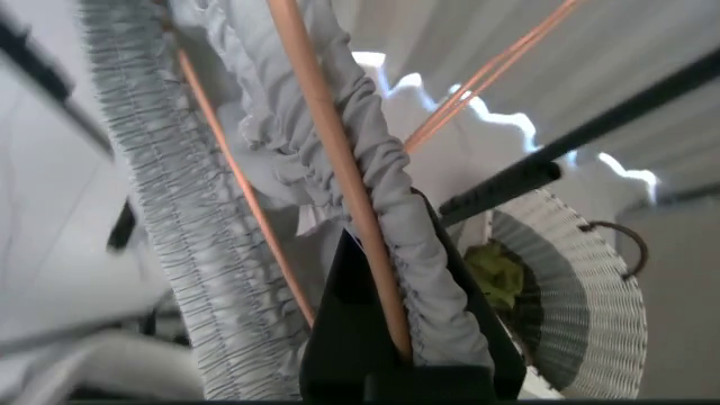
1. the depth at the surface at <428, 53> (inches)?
Approximately 46.1in.
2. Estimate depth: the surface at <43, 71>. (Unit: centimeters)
About 56.2cm.
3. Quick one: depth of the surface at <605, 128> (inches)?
I'd estimate 14.1in.
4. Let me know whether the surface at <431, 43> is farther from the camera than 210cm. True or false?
False
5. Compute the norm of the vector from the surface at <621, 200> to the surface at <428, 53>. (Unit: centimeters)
Roughly 98.5cm.
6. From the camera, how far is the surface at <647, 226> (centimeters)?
131.9cm.
